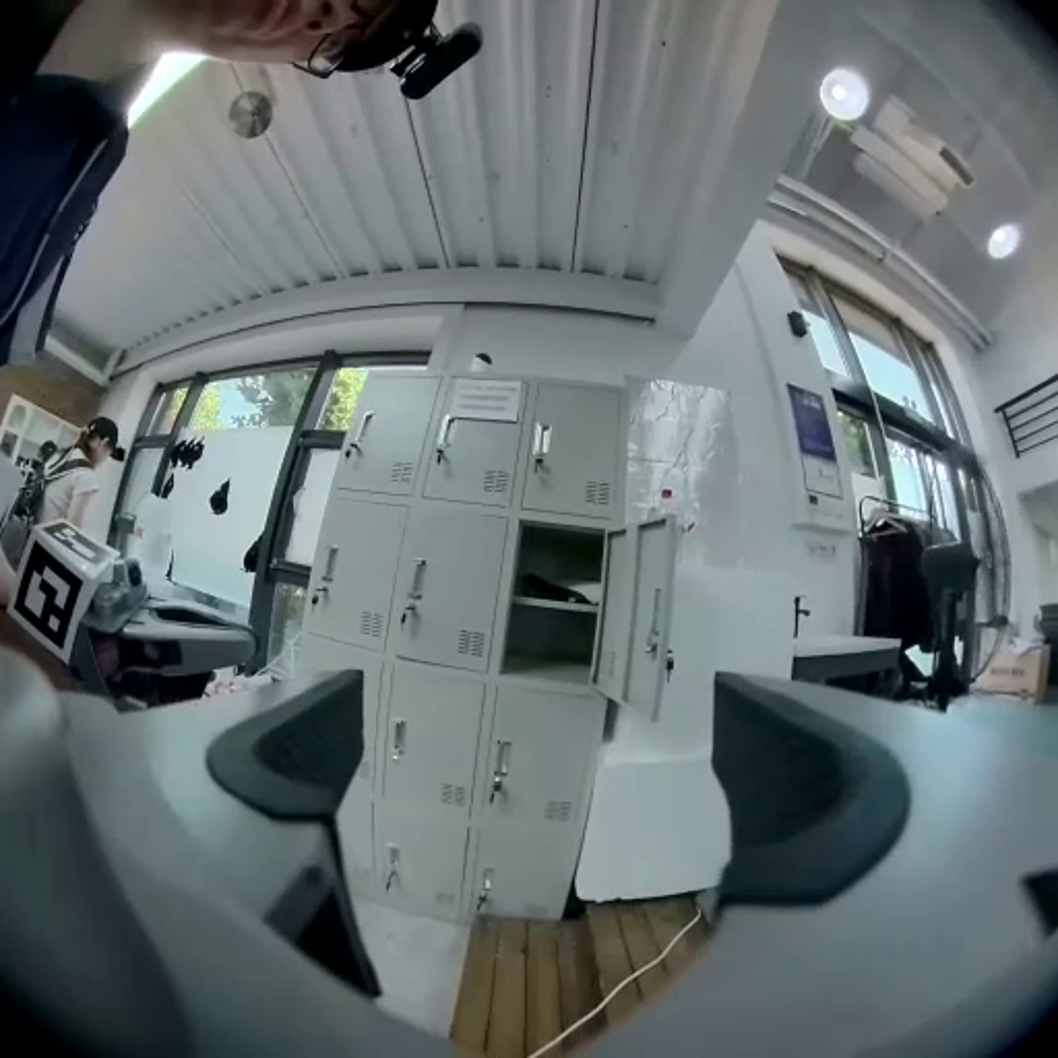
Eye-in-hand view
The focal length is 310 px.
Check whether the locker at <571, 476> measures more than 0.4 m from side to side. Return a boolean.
False

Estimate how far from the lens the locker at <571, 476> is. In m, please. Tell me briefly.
Estimated at 0.875 m.

